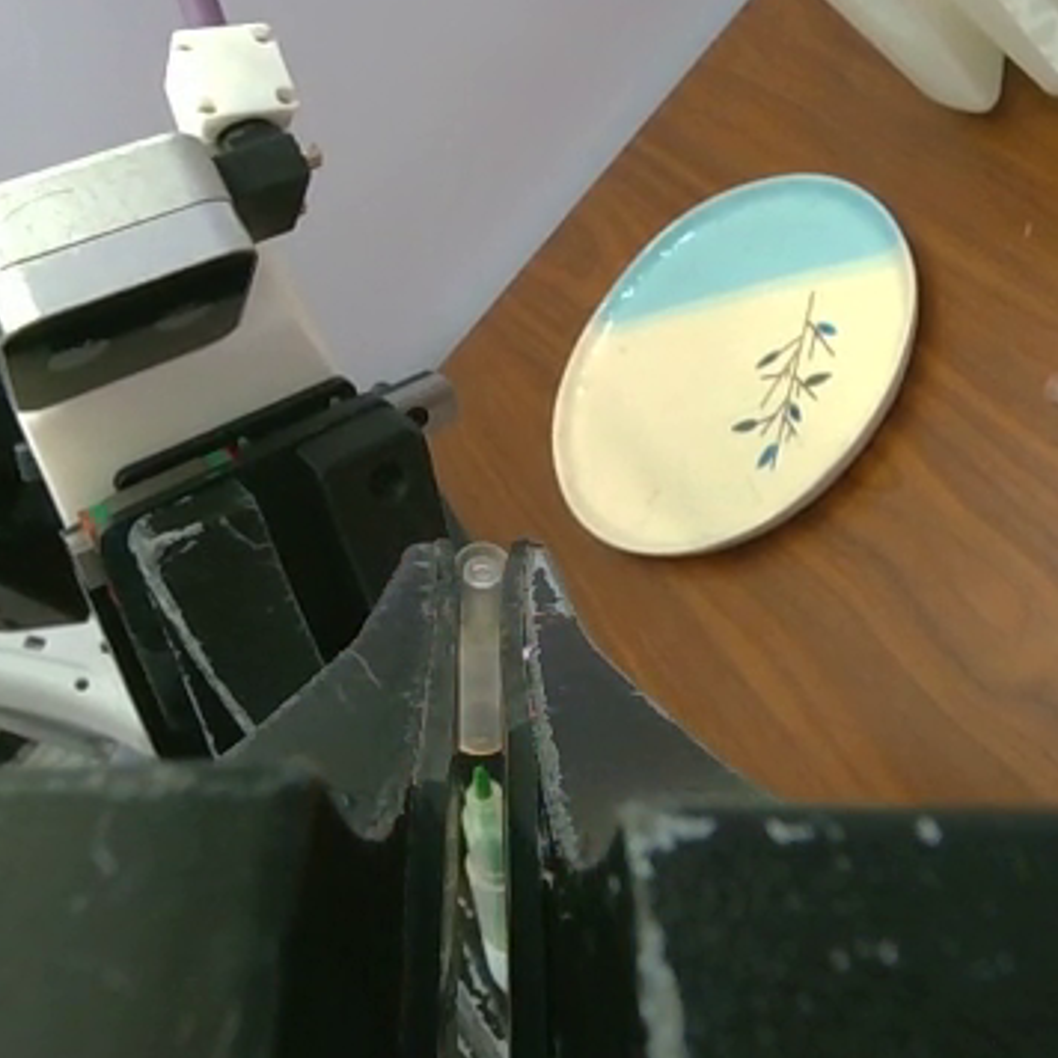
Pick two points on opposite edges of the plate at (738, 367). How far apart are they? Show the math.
Real size ≈ 20.6 cm
Edge pixels: (606, 543), (868, 194)
Size in the image = √((868 − 606)² + (543 − 194)²) = 436 px
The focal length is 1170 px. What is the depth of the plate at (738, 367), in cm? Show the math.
Depth = focal length × real size ÷ size in the image = 1170 × 20.6 ÷ 436 = 55.3 cm
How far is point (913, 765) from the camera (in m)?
0.418
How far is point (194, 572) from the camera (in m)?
0.200
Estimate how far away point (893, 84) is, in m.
0.590
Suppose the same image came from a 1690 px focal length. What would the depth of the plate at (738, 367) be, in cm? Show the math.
Depth = focal length × real size ÷ size in the image = 1690 × 20.6 ÷ 436 = 79.8 cm
